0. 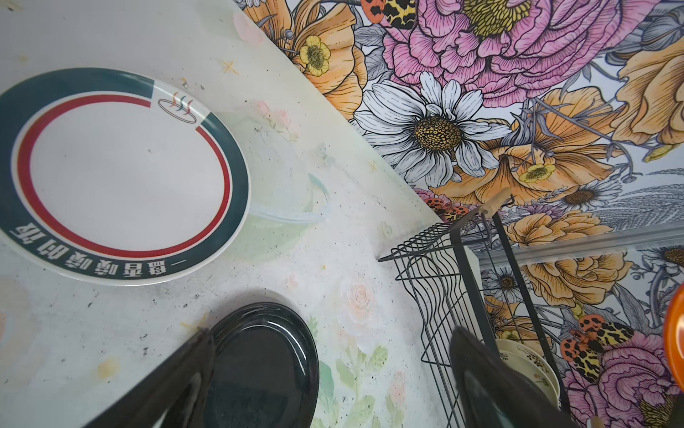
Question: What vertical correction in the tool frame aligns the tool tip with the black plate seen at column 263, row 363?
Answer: down 16.7 cm

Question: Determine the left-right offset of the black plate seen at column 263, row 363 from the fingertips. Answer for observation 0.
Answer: left 7.3 cm

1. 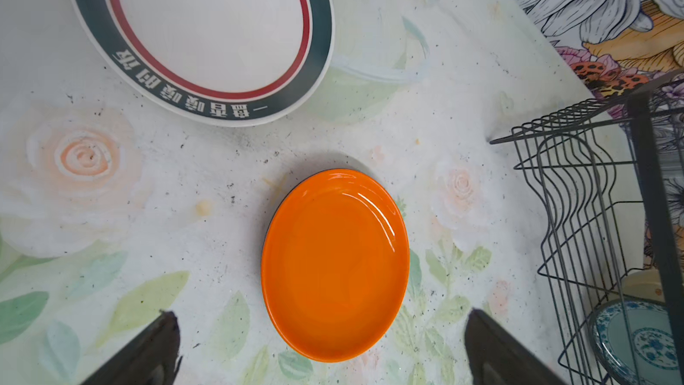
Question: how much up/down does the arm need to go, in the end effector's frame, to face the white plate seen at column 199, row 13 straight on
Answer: up 8.4 cm

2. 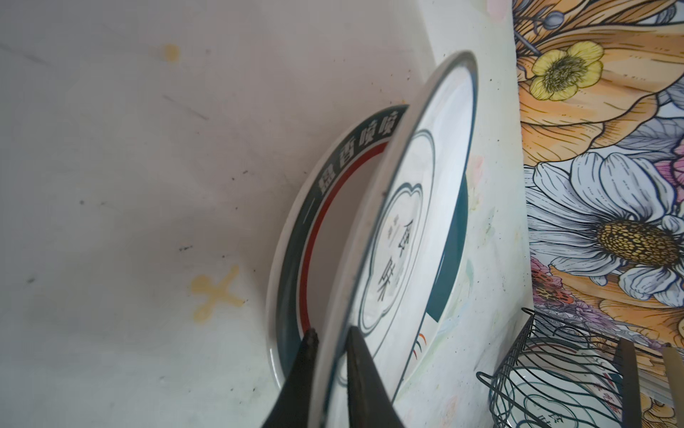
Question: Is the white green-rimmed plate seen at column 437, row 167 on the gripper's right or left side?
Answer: right

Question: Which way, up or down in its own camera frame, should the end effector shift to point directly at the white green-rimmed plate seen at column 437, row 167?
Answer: up

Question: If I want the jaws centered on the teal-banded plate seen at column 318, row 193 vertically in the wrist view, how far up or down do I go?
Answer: up 4.5 cm

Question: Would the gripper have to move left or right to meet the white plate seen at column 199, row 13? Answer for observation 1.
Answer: left

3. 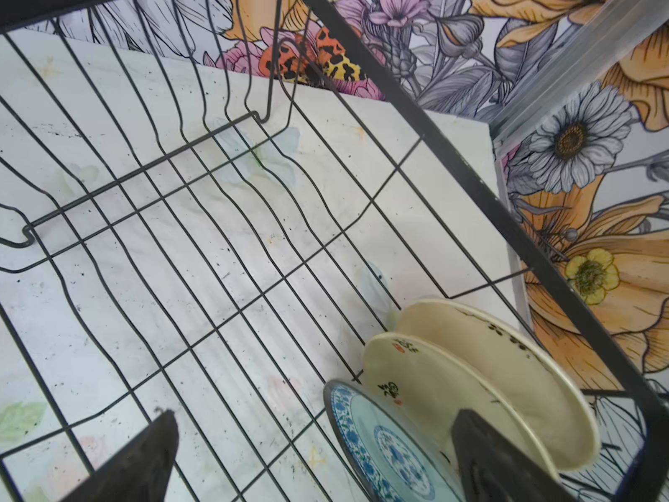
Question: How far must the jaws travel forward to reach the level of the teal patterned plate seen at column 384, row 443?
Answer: 7.4 cm

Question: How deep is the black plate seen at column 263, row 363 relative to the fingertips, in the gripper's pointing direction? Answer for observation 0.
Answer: 9.9 cm

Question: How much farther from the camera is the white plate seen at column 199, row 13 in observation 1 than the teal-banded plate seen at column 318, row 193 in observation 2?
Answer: 10.8 cm

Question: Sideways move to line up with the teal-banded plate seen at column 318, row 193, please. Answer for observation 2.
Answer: left 0.5 cm

